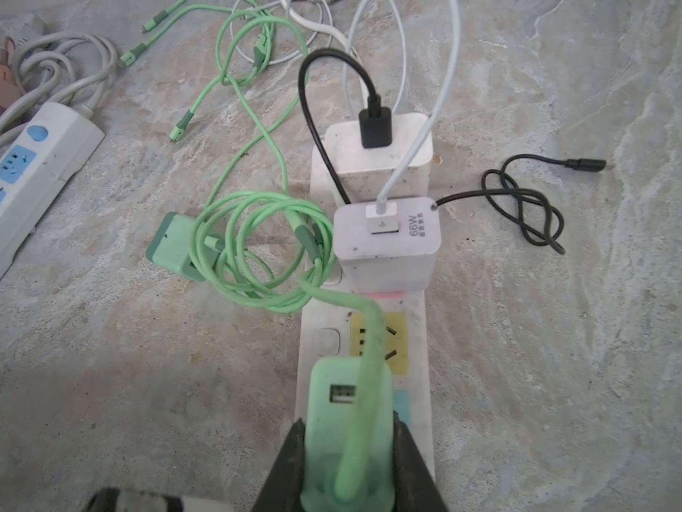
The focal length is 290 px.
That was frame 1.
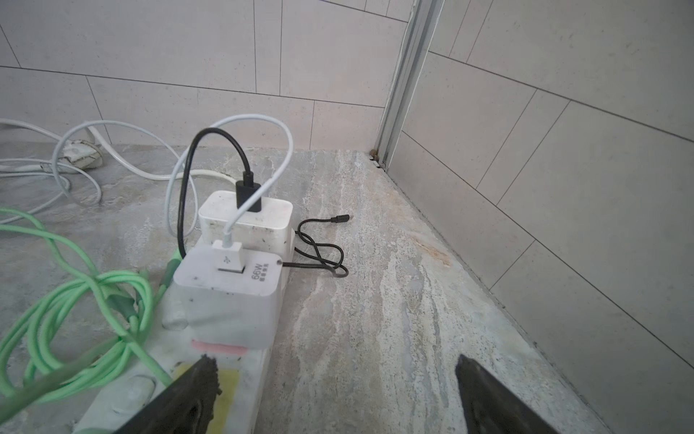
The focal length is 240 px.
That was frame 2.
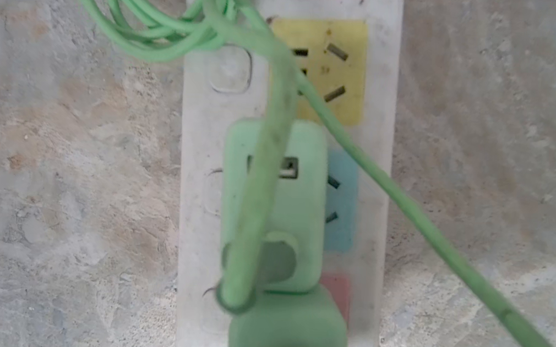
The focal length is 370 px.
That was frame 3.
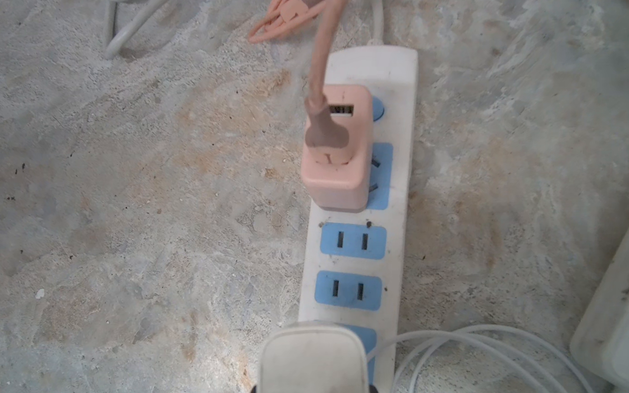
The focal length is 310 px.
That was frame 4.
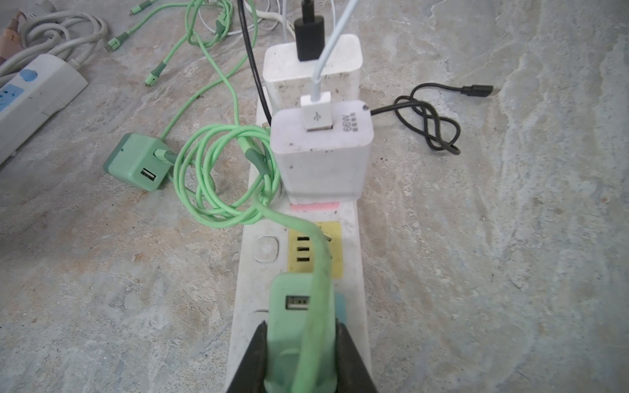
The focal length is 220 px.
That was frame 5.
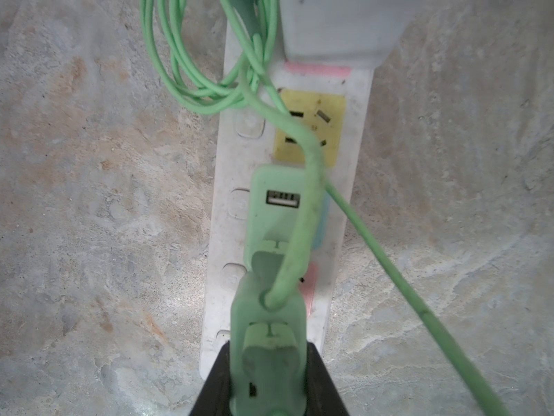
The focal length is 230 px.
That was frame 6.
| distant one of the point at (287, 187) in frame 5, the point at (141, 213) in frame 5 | point at (141, 213) in frame 5 |
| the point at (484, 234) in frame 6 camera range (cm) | 15.5 |
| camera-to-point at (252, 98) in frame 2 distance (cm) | 39.3 |
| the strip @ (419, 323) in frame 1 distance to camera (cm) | 19.9 |
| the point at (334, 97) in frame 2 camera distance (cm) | 44.0 |
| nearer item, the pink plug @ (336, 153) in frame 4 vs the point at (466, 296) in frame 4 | pink plug @ (336, 153) in frame 4 |
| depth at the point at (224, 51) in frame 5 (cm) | 26.9 |
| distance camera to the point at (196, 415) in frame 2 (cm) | 8.2 |
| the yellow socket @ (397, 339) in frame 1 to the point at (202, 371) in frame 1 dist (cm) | 14.8 |
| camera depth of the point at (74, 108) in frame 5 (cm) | 25.8 |
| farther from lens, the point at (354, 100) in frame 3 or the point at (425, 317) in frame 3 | point at (425, 317) in frame 3 |
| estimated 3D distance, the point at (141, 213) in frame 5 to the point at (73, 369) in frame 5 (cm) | 11.0 |
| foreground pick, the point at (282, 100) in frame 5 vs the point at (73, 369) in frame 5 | point at (282, 100) in frame 5 |
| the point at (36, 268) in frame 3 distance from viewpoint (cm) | 18.8 |
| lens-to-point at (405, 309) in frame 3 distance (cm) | 16.1 |
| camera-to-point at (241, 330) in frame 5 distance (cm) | 13.7 |
